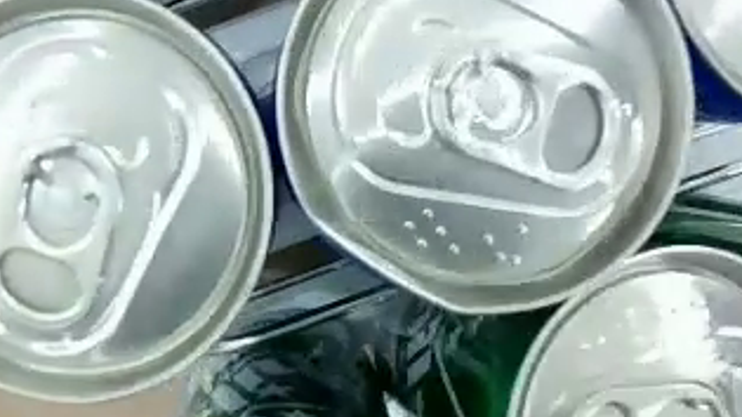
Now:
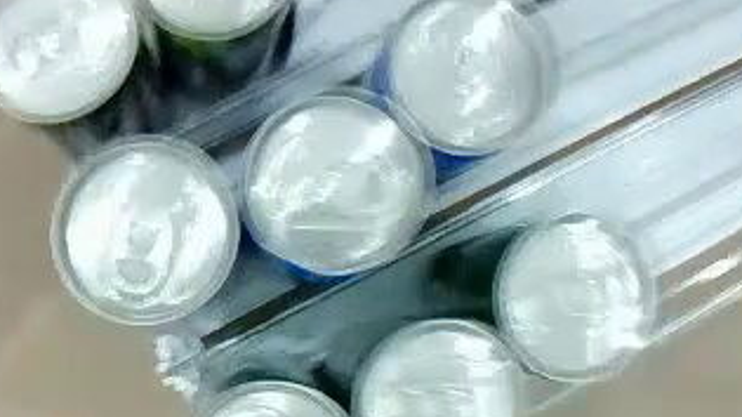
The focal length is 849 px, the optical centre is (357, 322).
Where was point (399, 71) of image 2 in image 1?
out of view
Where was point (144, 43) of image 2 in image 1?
out of view
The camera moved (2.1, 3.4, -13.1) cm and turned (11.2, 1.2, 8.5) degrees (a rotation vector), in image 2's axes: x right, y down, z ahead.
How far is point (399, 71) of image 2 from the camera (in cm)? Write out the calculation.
In image 1: out of view, so can't triangulate
Depth by eye ≈ 23.7 cm
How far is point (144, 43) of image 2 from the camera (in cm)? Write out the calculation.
In image 1: out of view, so can't triangulate
Depth by eye ≈ 25.3 cm
